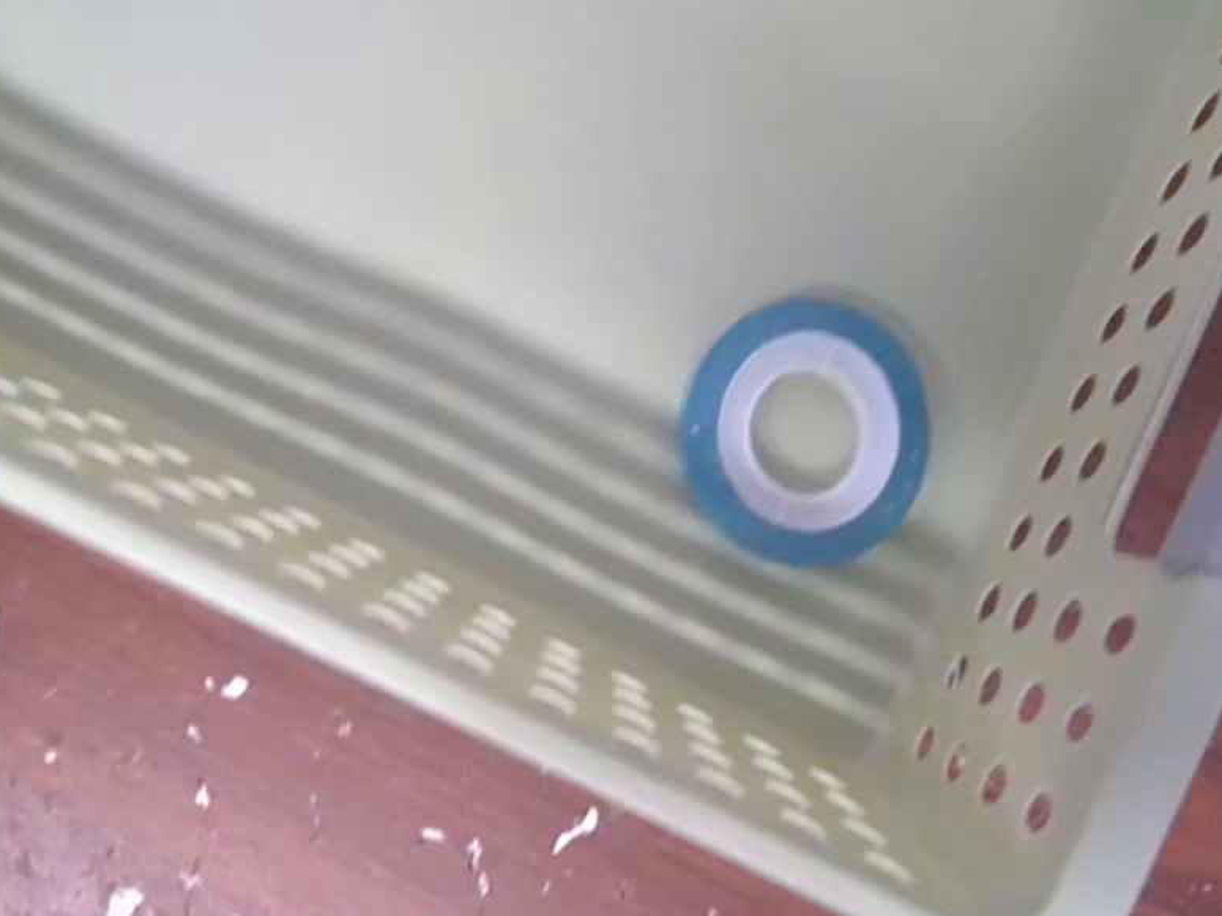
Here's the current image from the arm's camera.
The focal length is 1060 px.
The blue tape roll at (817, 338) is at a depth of 9.3 inches.
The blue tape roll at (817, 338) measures 2.2 inches across.
